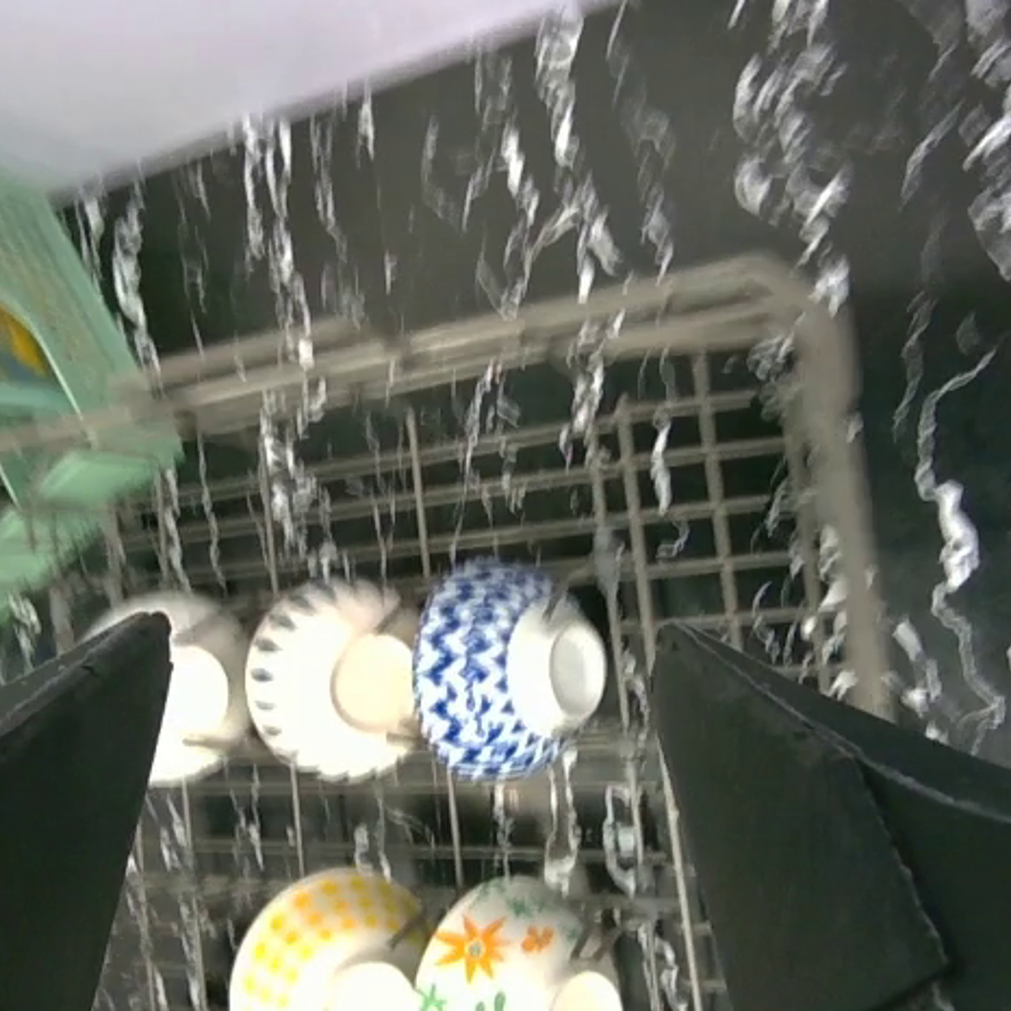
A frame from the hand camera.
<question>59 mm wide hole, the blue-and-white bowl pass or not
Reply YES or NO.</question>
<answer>NO</answer>
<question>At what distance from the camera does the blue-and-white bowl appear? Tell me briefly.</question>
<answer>That's 400 mm.</answer>
